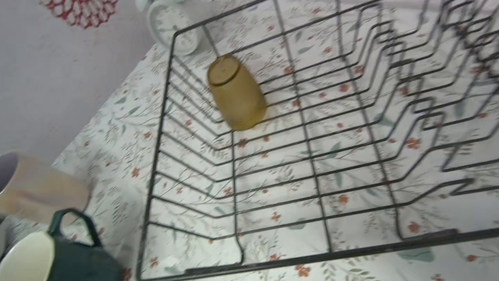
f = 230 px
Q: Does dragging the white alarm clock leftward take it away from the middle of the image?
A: Yes.
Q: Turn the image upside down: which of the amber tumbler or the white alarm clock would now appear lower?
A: The white alarm clock.
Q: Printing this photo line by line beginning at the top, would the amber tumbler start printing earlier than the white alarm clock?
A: No.
